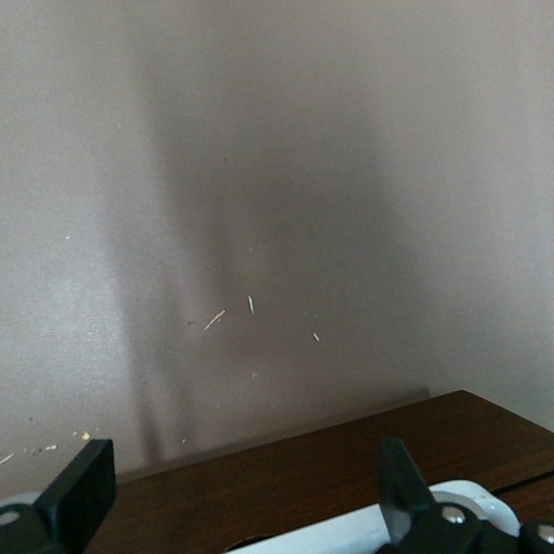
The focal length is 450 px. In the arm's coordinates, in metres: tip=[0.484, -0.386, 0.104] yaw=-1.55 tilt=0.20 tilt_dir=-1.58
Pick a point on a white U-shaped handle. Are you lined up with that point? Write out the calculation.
White U-shaped handle: at (362, 529)
Going straight down, the gripper lands at: (221, 371)
Gap right in the image ≈ 0.037 m
Gap up in the image ≈ -0.021 m
Image right, in the arm's axes = (cos(yaw), sin(yaw)) = (cos(-1.55), sin(-1.55)) = (0.021, -1.000)
Image up, in the arm's axes = (-sin(yaw), cos(yaw)) = (1.000, 0.021)
Move = gap right × image right + gap up × image up = 0.037 × (0.021, -1.000) + (-0.021) × (1.000, 0.021) = (-0.020, -0.037) m
New position = tip + move = (0.484, -0.386) + (-0.020, -0.037) = (0.464, -0.423) m
Length of the move = √((-0.020)² + (-0.037)²) = 0.042 m
Lined up (within 0.02 m)? 0.042 ≥ 0.02, so no
